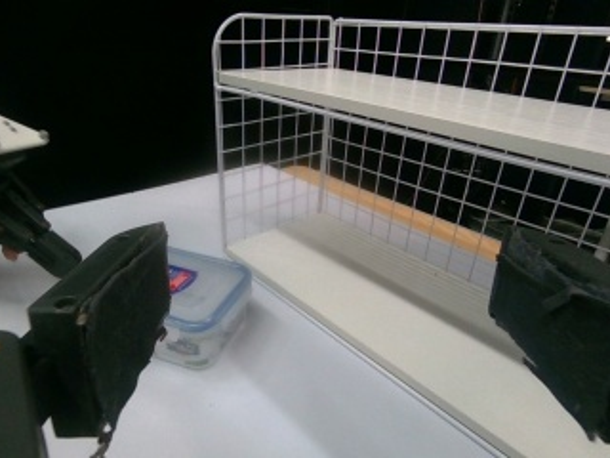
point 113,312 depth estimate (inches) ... 2.8
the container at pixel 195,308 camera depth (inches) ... 12.1
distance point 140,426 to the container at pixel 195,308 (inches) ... 3.4
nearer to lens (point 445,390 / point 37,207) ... point 445,390
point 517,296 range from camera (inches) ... 3.6
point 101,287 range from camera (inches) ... 2.7
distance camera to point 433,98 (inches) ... 12.6
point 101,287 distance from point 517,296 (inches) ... 3.3
